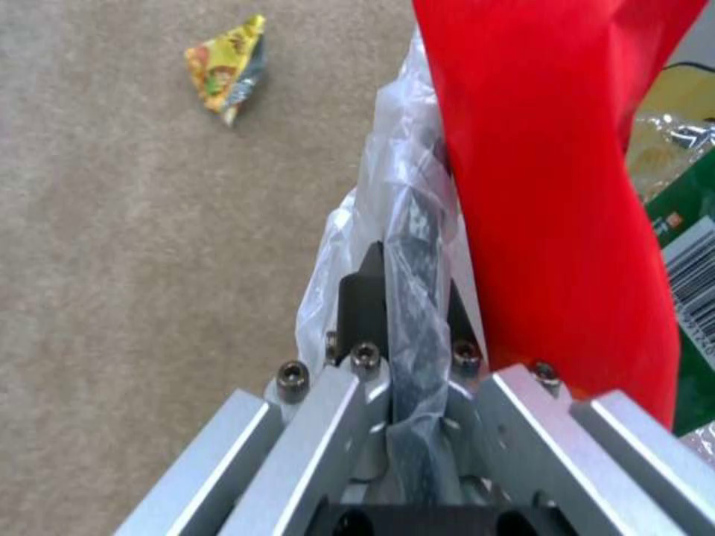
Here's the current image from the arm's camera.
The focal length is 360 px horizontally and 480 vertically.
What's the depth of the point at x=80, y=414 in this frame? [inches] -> 12 inches
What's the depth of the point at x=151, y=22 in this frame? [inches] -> 18 inches
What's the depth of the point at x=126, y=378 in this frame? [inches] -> 13 inches
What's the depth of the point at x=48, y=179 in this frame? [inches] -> 14 inches
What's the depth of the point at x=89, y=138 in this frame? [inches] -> 15 inches
